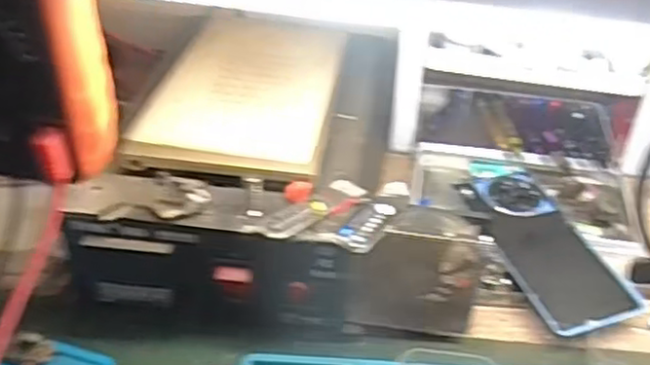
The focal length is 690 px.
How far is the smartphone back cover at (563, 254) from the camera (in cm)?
50.5
